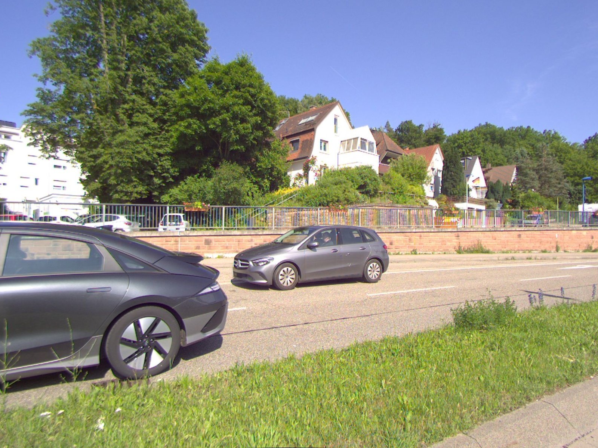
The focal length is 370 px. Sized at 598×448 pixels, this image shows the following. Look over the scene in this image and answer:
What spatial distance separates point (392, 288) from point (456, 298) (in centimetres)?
150

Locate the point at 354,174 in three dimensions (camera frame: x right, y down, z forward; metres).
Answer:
(3.95, -3.39, 26.48)

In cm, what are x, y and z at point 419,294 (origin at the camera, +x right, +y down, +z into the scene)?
(268, 151, 822)

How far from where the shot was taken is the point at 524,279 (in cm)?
1083

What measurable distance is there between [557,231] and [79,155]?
3373 centimetres

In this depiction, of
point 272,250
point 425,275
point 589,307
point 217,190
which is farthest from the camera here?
point 217,190

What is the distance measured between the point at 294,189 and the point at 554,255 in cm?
1701

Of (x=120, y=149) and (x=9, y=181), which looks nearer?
(x=120, y=149)

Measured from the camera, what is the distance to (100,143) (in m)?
27.6

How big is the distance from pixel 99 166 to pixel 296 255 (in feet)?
88.3

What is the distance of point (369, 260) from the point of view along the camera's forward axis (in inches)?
398

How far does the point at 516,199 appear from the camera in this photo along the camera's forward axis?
61013mm

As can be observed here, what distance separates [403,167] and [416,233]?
16398mm

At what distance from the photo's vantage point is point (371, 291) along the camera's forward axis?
8463 millimetres

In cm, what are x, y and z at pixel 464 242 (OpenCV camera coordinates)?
(938, 102, 2098)

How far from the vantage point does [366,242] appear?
10052 mm

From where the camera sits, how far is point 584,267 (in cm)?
1431

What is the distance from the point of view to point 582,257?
19195mm

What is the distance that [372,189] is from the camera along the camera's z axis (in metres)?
28.3

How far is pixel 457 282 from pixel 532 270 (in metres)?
4.88

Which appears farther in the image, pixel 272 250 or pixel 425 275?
pixel 425 275

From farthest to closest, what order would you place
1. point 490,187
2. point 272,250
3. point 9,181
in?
point 490,187 > point 9,181 > point 272,250

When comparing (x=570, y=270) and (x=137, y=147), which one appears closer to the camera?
(x=570, y=270)
